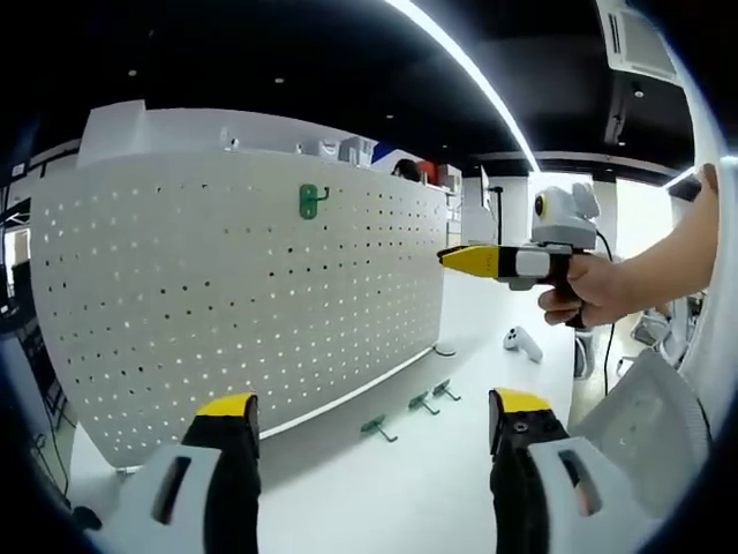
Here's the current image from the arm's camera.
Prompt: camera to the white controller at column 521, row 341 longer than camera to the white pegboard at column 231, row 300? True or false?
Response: True

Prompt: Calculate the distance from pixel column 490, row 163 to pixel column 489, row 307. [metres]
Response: 4.970

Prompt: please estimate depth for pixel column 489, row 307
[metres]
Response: 0.872

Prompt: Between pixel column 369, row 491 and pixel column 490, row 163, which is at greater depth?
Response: pixel column 490, row 163

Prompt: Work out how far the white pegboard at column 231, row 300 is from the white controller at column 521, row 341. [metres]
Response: 0.598

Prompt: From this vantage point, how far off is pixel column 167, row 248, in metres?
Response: 0.175

